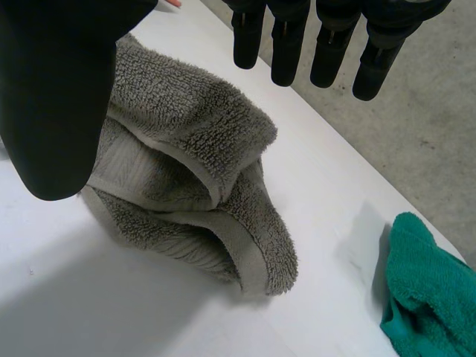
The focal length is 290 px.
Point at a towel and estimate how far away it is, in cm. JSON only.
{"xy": [175, 187], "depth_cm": 21.2}
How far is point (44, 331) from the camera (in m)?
0.137
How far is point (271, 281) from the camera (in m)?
0.186
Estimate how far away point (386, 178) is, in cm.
66.5
